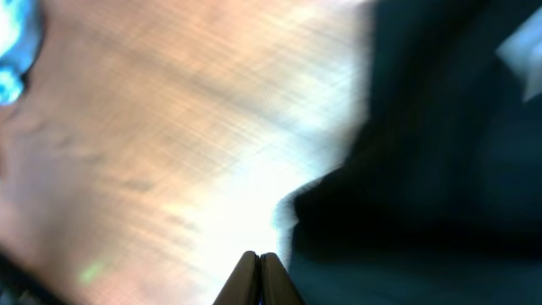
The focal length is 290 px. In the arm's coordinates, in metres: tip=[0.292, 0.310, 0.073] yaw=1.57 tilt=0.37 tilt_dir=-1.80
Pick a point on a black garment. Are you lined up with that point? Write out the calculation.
Black garment: at (422, 246)
Going straight down, the gripper lands at: (310, 176)
Offset right in the image ≈ 0.061 m
Offset up in the image ≈ -0.029 m
Image right, in the arm's axes = (cos(yaw), sin(yaw)) = (cos(1.57), sin(1.57)) = (0.001, 1.000)
Image up, in the arm's axes = (-sin(yaw), cos(yaw)) = (-1.000, 0.001)
Move = offset right * image right + offset up * image up = 0.061 * (0.001, 1.000) + (-0.029) * (-1.000, 0.001) = (0.029, 0.061) m
Goal = tip + move = (0.292, 0.310) + (0.029, 0.061) = (0.321, 0.371) m
Distance to move = sqrt(0.029^2 + 0.061^2) = 0.068 m
Lined up (within 0.02 m)? 0.068 >= 0.02, so no
